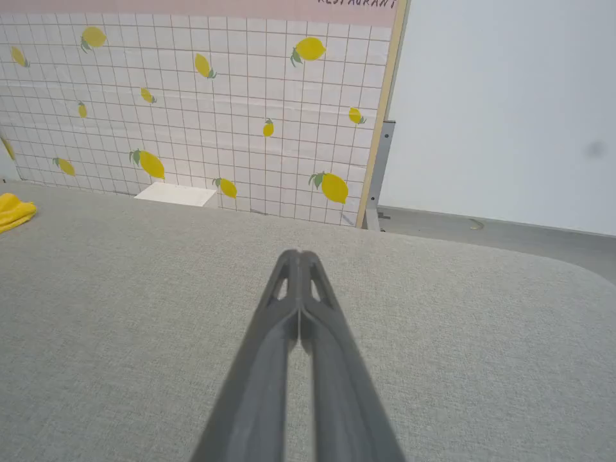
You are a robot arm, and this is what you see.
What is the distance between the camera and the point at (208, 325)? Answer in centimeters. 28.1 centimetres
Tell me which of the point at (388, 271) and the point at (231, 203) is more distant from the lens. The point at (231, 203)
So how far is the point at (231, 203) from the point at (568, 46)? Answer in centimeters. 102.5 centimetres
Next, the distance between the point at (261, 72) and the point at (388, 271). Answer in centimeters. 66.9 centimetres
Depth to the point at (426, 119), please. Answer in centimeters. 98.9 centimetres
